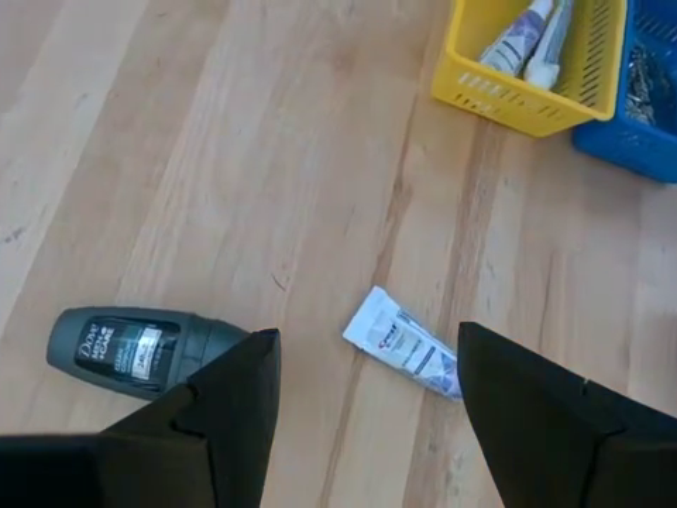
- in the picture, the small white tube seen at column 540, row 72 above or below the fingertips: above
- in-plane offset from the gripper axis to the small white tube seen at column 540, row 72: right by 14.2 cm, up by 6.9 cm
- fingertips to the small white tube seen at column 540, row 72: 29.6 cm
